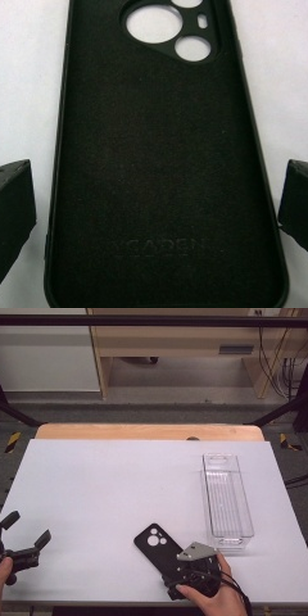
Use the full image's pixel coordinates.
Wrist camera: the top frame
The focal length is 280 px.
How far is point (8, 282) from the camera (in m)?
0.100
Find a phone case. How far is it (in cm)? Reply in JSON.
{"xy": [162, 159], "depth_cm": 11.5}
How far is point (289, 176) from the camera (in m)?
0.082
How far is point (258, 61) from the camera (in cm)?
13.3
